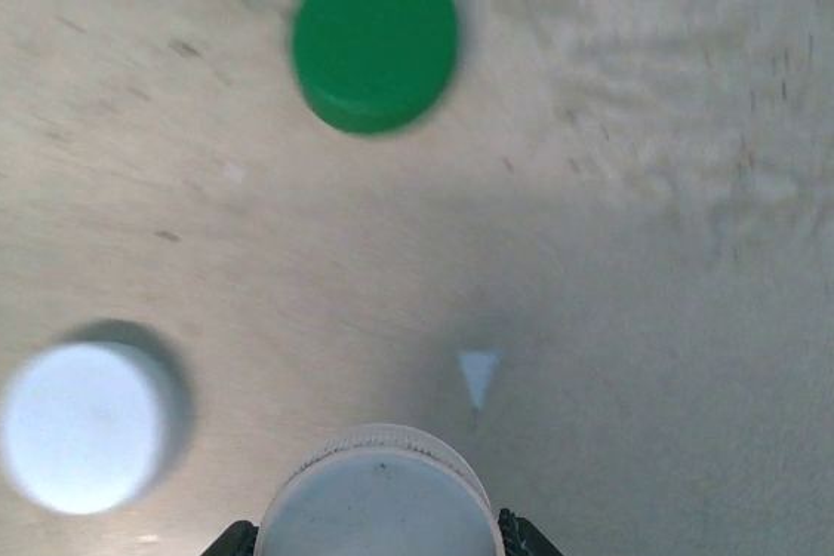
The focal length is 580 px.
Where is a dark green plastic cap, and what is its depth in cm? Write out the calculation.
Pixel: (375, 60)
Edges: (292, 67), (455, 67)
Size in pixels = 455 - 292 = 163 px
Real size ≈ 3.7 cm
Distance = focal length · real size / size in pixels = 580 · 3.7 / 163 = 13.2 cm
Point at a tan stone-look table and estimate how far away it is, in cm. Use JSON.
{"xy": [639, 223], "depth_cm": 13.6}
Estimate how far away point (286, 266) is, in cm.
14.0
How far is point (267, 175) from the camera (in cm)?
14.1
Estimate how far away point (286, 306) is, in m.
0.139
